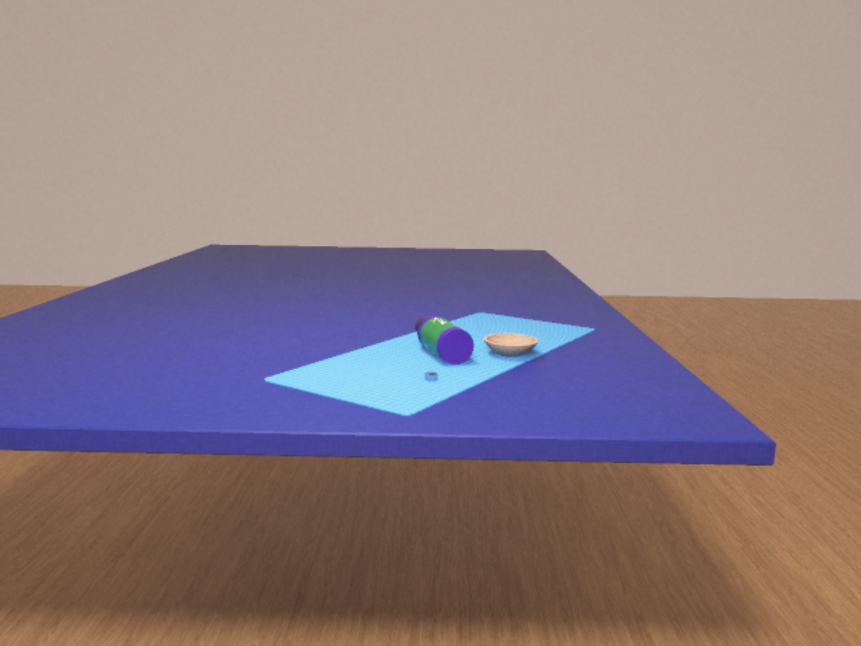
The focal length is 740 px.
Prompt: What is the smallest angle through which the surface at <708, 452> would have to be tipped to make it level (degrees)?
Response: 90

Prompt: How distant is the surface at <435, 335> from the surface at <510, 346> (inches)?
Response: 4

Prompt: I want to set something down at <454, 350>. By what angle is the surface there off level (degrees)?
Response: 90

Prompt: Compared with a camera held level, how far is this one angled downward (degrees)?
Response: 12

